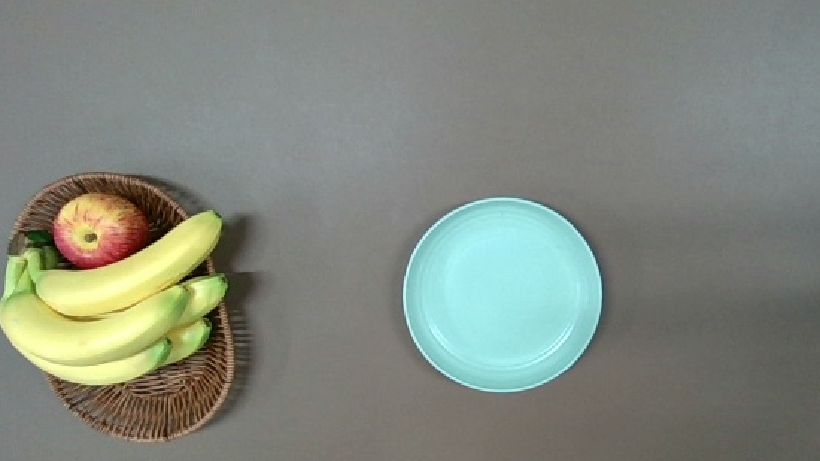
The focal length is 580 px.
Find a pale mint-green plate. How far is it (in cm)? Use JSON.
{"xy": [501, 278], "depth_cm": 59.6}
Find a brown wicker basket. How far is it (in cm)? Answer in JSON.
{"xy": [164, 405], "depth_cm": 61.4}
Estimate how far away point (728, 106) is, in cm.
56.5
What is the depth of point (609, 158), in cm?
57.6
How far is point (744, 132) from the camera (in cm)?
57.0
